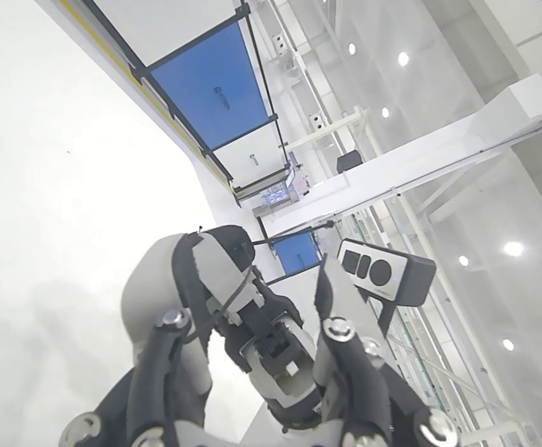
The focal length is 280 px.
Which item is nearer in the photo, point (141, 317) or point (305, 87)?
point (141, 317)

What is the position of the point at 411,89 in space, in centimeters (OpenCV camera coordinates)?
(185.8, -175.3, 405.5)

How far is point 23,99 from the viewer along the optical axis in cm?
24.6

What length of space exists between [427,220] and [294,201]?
244.4 centimetres

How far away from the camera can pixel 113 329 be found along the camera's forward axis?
233 mm

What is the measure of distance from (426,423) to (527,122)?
3.393 m

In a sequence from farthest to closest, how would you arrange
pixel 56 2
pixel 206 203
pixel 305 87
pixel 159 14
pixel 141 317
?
1. pixel 305 87
2. pixel 159 14
3. pixel 56 2
4. pixel 206 203
5. pixel 141 317

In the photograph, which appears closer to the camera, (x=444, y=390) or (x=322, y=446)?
(x=322, y=446)

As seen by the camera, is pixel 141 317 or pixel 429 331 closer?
pixel 141 317

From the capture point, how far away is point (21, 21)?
287 mm

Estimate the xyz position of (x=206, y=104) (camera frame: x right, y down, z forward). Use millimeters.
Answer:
(-501, -899, 2230)

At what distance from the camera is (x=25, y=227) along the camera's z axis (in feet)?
0.644

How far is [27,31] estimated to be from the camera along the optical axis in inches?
11.41

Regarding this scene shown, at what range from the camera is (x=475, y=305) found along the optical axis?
4129 millimetres

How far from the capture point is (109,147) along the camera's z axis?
35.2 centimetres

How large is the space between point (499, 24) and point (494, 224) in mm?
2065

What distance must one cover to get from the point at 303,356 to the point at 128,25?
201.6cm

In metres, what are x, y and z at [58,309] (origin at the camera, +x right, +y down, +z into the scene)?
(-0.156, 0.064, 0.193)

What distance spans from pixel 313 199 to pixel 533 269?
2.526 metres

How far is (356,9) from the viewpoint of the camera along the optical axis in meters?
4.438

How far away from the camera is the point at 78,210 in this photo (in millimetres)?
255

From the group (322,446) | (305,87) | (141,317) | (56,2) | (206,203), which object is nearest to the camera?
(322,446)

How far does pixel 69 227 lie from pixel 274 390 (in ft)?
0.704
